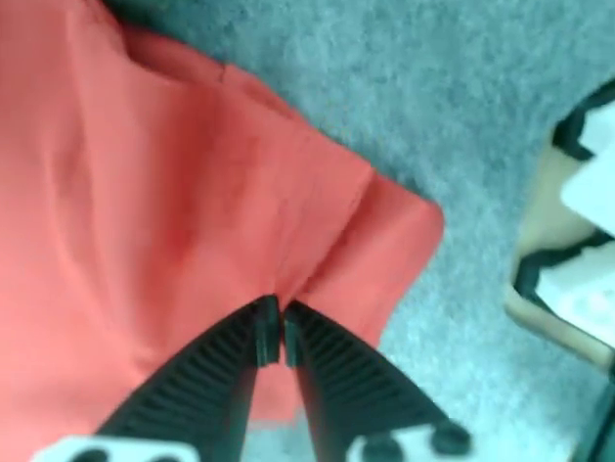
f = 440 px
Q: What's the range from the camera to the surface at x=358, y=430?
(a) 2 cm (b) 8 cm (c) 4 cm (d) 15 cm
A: (b)
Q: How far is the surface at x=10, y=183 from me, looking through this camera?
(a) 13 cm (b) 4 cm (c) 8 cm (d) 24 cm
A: (a)
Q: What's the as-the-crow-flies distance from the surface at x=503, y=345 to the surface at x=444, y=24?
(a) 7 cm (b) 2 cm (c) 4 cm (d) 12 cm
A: (d)
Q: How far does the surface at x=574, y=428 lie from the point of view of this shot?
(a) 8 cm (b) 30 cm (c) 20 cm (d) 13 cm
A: (c)
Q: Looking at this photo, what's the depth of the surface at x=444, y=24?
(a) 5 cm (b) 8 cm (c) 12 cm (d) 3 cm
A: (c)
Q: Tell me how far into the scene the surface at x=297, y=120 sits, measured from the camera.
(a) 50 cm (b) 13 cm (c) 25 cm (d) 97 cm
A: (b)
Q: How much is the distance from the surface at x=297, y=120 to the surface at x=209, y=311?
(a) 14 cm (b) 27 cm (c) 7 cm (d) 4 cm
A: (c)
